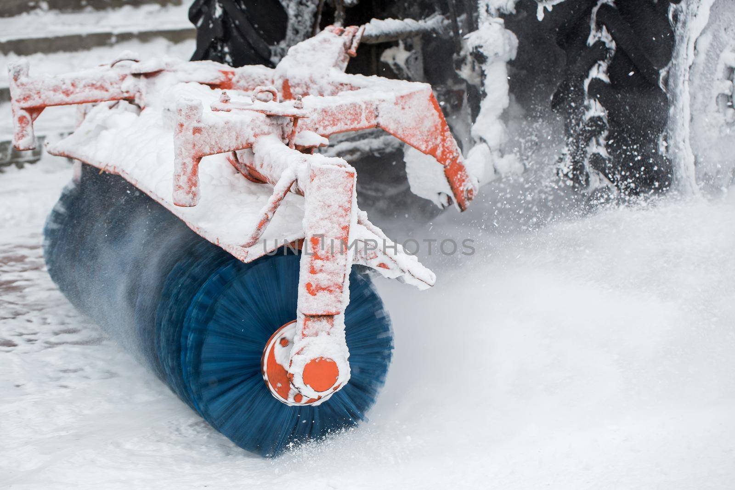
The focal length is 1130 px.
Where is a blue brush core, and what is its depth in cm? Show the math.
Position in the image: (206, 312)
Edge pixels: (50, 215), (364, 415)
Size in pixels = √((364 − 50)² + (415 − 215)²) = 372 px
True size ≈ 115.0 cm
Depth = focal length × true size / size in pixels = 1130 × 115.0 / 372 = 349.3 cm
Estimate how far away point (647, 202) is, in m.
4.03
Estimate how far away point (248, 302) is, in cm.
334.4
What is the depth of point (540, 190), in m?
4.41
